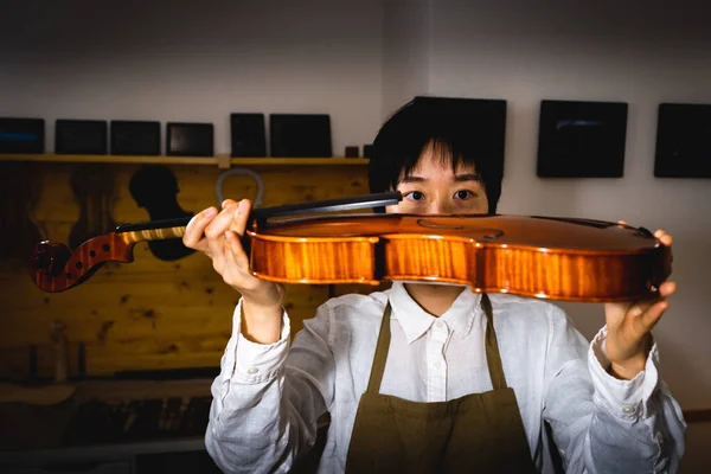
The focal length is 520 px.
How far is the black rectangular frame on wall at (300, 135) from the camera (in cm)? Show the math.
Endpoints: (269, 135), (331, 135)
Physical span ≈ 31.1 cm
Span in the image = 331 - 269 = 62 px
Distance = focal length × physical span / span in the image = 520 × 31.1 / 62 = 260.8 cm
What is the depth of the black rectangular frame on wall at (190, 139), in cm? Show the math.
Endpoints: (166, 139), (214, 139)
Physical span ≈ 23.5 cm
Span in the image = 214 - 166 = 48 px
Distance = focal length × physical span / span in the image = 520 × 23.5 / 48 = 254.6 cm
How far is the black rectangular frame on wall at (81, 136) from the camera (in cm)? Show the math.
Endpoints: (54, 136), (107, 137)
Physical span ≈ 24.7 cm
Span in the image = √((107 - 54)² + (137 - 136)²) = 53 px
Distance = focal length × physical span / span in the image = 520 × 24.7 / 53 = 242.3 cm
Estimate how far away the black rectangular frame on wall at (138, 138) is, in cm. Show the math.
Endpoints: (109, 138), (160, 138)
Physical span ≈ 24.2 cm
Span in the image = 160 - 109 = 51 px
Distance = focal length × physical span / span in the image = 520 × 24.2 / 51 = 246.7 cm
